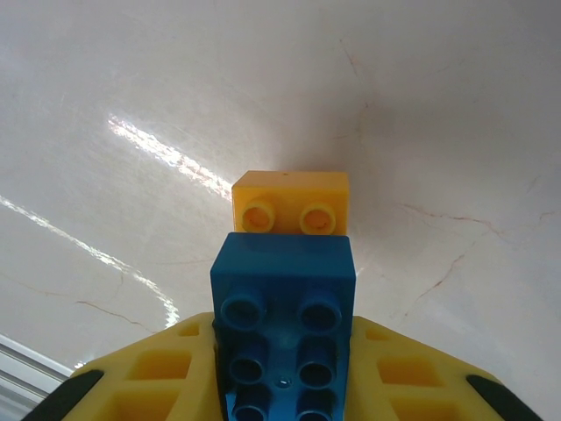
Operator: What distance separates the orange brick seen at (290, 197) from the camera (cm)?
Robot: 9.1 centimetres
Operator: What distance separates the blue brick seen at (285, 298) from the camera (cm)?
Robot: 7.4 centimetres
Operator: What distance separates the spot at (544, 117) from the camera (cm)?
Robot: 12.4 centimetres
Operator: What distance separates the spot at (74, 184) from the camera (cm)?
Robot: 16.9 centimetres
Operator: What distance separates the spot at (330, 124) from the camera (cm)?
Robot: 13.7 centimetres
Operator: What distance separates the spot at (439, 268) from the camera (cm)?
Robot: 15.7 centimetres
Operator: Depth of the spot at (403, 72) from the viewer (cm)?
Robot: 12.5 centimetres
